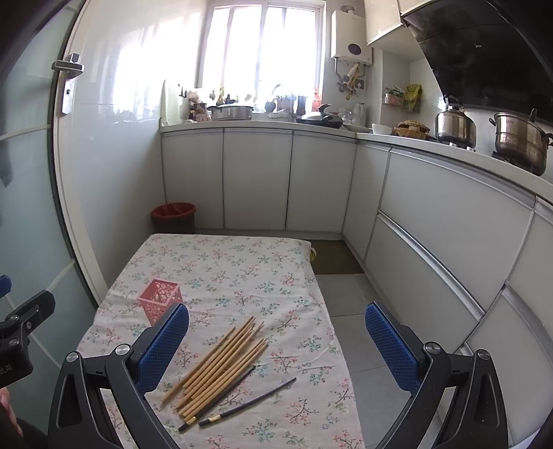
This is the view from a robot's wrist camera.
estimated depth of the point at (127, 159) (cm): 73.5
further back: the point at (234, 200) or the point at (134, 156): point at (234, 200)
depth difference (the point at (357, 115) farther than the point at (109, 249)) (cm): 70.9
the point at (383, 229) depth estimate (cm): 91.2
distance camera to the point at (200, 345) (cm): 38.8
